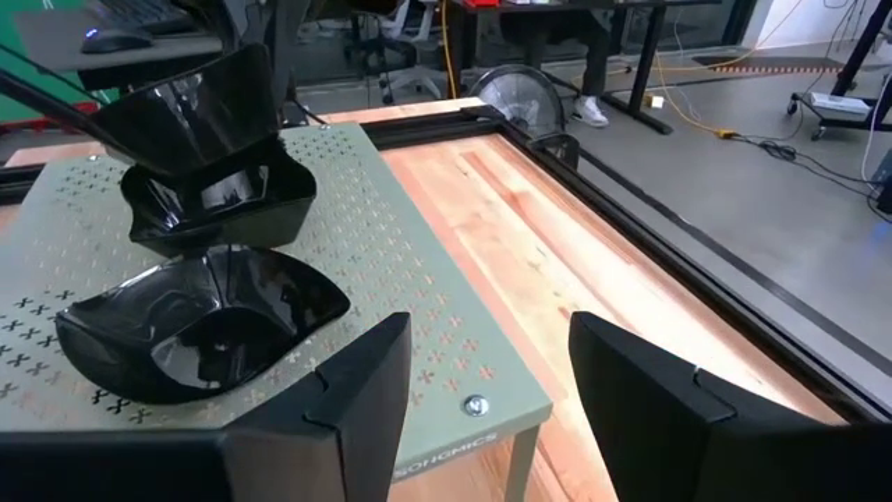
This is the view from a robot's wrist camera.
- finger-to-rounded black dish at x=187, y=329 gap (cm): 15
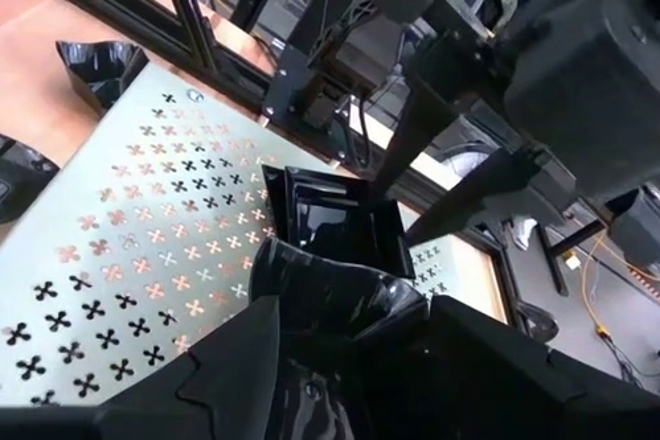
- finger-to-square black dish at x=345, y=229 gap (cm): 12
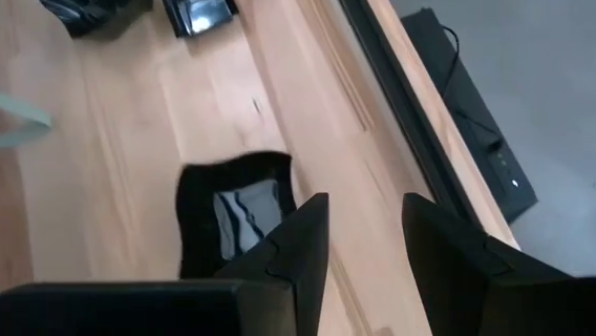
- finger-to-square black dish at x=199, y=4 gap (cm): 30
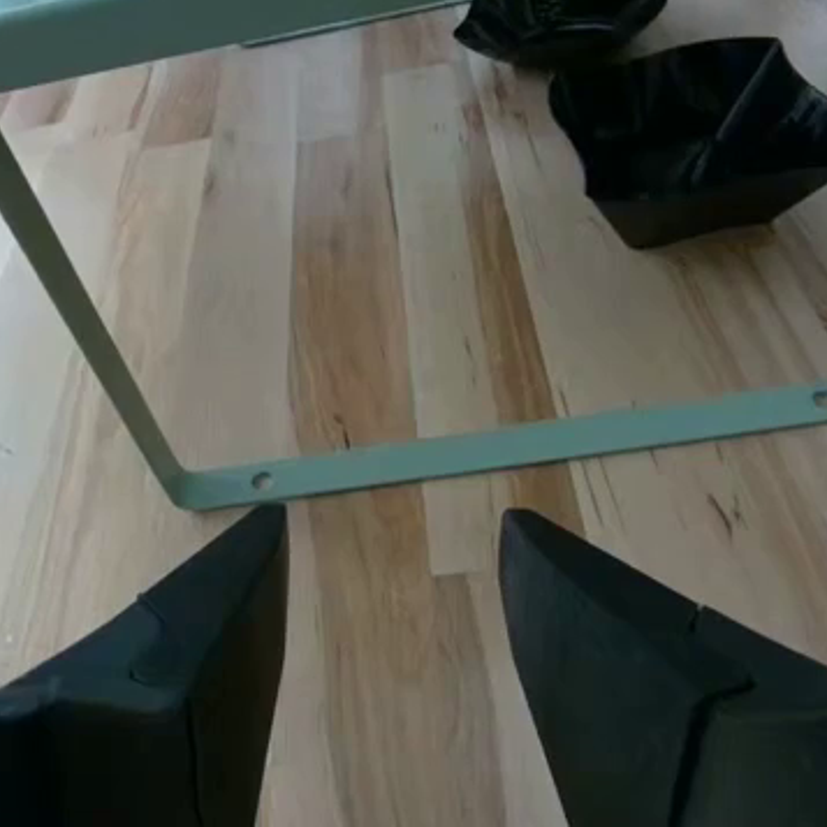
- finger-to-wavy-edged black dish at x=712, y=140 gap (cm): 26
